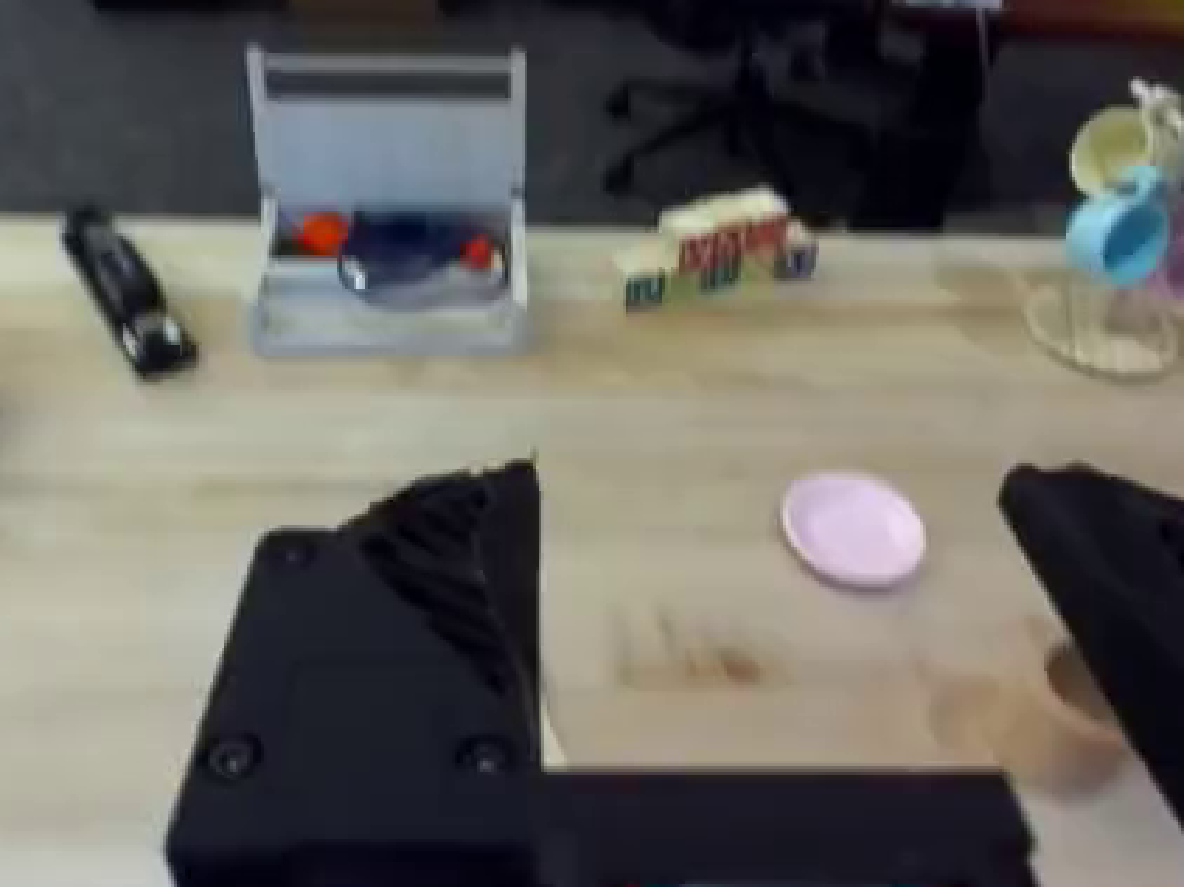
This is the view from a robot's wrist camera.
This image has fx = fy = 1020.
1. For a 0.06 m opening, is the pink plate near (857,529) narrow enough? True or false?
False
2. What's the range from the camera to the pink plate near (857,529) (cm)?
57.5 cm
